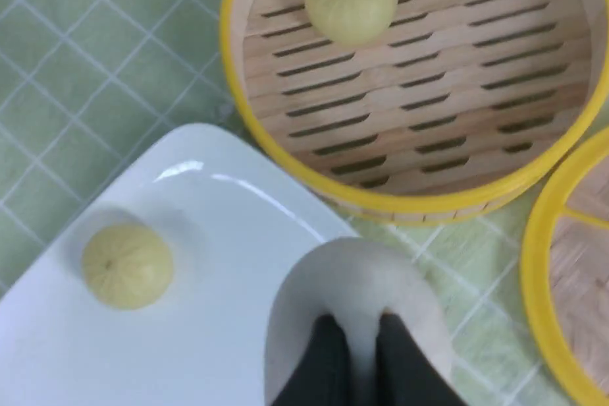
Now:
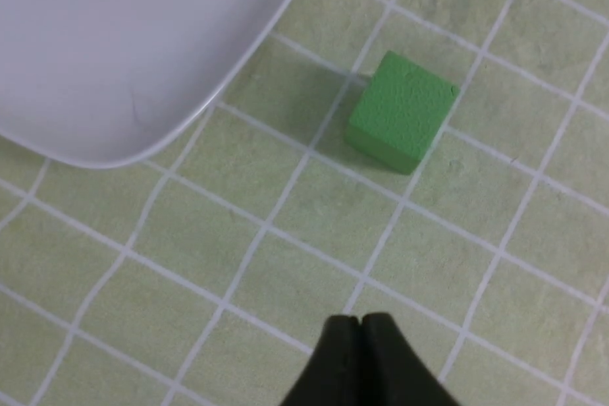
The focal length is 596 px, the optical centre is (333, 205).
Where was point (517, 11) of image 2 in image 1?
out of view
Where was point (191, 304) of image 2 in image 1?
out of view
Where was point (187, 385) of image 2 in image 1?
out of view
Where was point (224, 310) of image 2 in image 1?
out of view
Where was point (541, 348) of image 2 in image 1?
out of view
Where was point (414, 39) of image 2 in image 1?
out of view
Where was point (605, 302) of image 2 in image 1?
out of view
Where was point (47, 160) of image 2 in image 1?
out of view
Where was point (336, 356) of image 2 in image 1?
on the gripper
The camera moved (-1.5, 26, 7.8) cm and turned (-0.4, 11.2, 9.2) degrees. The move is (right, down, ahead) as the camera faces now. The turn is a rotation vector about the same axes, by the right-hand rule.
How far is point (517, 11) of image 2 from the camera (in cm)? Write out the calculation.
Same point in image 1: out of view, so can't triangulate
Estimated depth ≈ 28.7 cm
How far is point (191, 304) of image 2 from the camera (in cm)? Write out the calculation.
Same point in image 1: out of view, so can't triangulate
Estimated depth ≈ 26.0 cm
